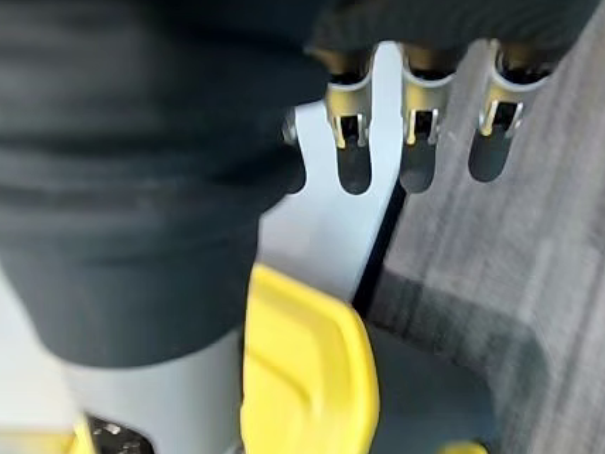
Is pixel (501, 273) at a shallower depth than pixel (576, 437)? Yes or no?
No.
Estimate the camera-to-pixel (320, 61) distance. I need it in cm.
That's 6.8 cm.
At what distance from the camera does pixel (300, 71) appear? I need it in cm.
Somewhere near 6.3 cm.
